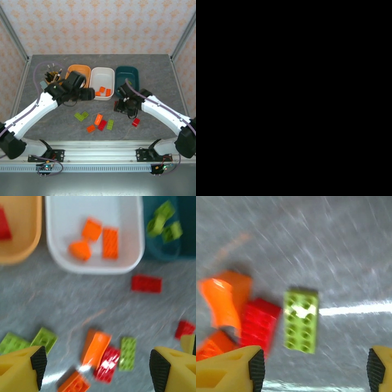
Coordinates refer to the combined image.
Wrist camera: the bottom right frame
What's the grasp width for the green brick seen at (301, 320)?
3 cm

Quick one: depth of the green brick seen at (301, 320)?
21 cm

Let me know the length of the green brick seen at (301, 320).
7 cm

